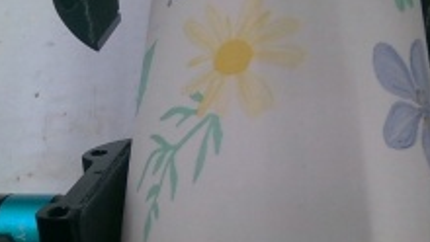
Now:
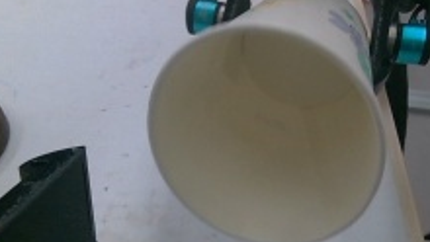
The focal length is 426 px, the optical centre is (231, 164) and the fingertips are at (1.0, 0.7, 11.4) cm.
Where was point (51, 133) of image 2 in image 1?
out of view
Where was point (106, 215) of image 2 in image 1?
[45, 130]
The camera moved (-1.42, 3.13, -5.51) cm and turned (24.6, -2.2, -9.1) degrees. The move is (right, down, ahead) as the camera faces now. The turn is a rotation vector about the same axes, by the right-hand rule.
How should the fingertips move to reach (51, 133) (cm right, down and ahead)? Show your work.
In image 1: out of view, so can't triangulate
Depth: about 32.8 cm
Right of the camera = (x - centre x) * depth / focal length = (51 - 231) * 32.8 / 426 = -13.9 cm
Down from the camera = (y - centre y) * depth / focal length = (133 - 164) * 32.8 / 426 = -2.4 cm
From the fingertips = (right, down, depth) - fingertips = (-13.9, -2.4, 32.8) - (1.0, 0.7, 11.4) = (-14.9, -3.1, 21.4) cm
Between the fingers? no
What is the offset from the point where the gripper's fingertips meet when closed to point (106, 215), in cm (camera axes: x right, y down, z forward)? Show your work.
In image 1: (45, 130)
Lens distortion: small
Corrected for the turn = (45, 130) rotated by (-24.6, 2.2, 9.1) degrees = (49, 288)
Parallax in y = 288 - 215 = 73 px
Pixels from centre = 288 - 164 = 124 px
Depth = (focal length * move down - pixels from centre * move ahead) / parallax = (426 * 3.13 - 124 * (-5.51)) / 73 = (1333.38 - (-683.24)) / 73 = 2016.62 / 73 = 27.6 cm
Right of the camera = (x - centre x) * depth / focal length = (106 - 231) * 27.6 / 426 = -8.1 cm
Down from the camera = (y - centre y) * depth / focal length = (215 - 164) * 27.6 / 426 = 3.3 cm
From the fingertips = (right, down, depth) - fingertips = (-8.1, 3.3, 27.6) - (1.0, 0.7, 11.4) = (-9.1, 2.6, 16.2) cm
Between the fingers? no
